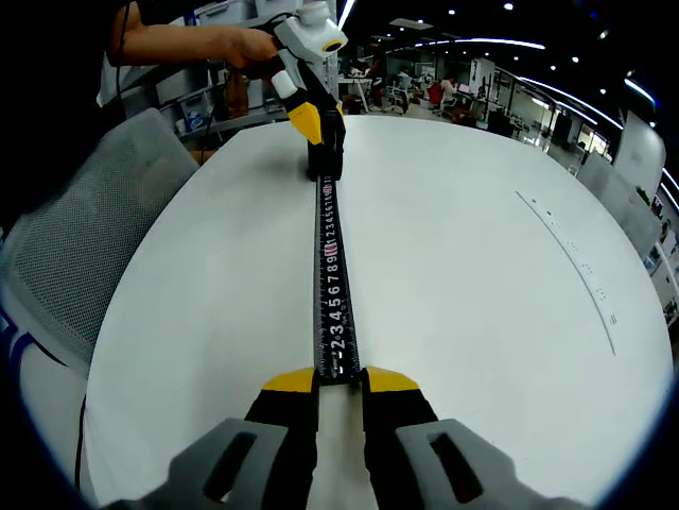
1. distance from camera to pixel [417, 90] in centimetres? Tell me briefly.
About 398.5 centimeters.
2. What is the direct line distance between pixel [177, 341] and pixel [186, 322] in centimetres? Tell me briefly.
Roughly 1.8 centimeters.
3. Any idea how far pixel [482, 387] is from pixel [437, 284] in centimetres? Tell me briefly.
About 8.7 centimeters, straight-line.
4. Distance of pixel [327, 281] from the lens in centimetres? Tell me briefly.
Close to 15.5 centimeters.
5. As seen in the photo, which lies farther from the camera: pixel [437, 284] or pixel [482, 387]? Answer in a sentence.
That's pixel [437, 284].
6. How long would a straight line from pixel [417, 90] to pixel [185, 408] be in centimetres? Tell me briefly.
About 601.3 centimeters, straight-line.
